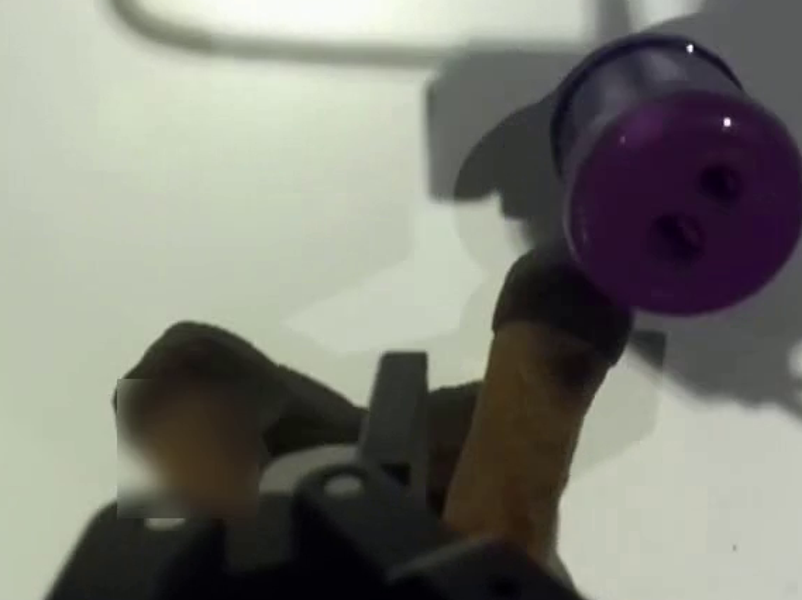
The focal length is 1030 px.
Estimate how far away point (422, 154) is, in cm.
24.3
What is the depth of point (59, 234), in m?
0.252
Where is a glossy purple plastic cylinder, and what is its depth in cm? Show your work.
Pixel: (687, 200)
Endpoints: (579, 263), (753, 98)
Span in pixels = √((753 − 579)² + (263 − 98)²) = 240 px
True span ≈ 4.2 cm
Depth = focal length × true span / span in pixels = 1030 × 4.2 / 240 = 18.0 cm
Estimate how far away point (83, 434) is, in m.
0.275
